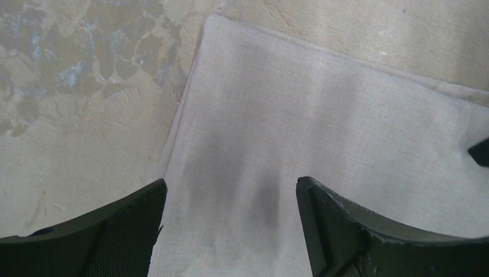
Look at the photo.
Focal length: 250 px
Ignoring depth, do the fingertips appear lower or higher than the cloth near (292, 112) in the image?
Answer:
Lower.
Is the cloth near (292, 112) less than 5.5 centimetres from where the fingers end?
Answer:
No.
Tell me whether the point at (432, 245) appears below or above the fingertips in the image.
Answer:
Below.
